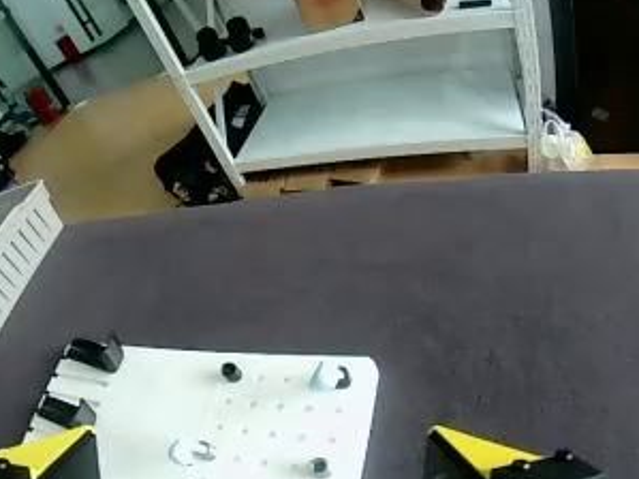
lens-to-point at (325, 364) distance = 29.3 cm
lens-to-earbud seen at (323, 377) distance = 28.7 cm
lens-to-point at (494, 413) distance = 24.1 cm
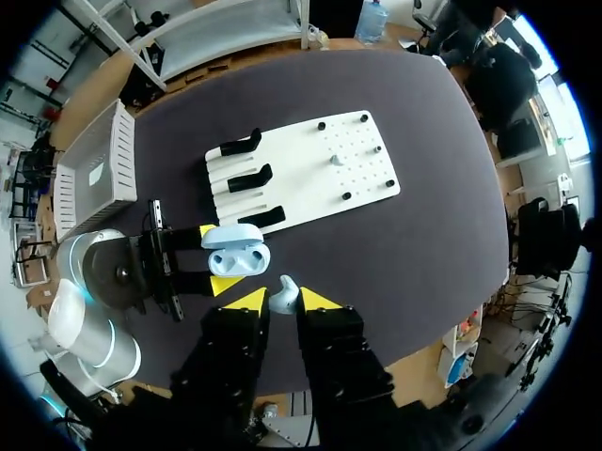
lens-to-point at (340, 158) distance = 26.3 cm
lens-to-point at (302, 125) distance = 30.1 cm
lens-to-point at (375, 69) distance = 30.9 cm
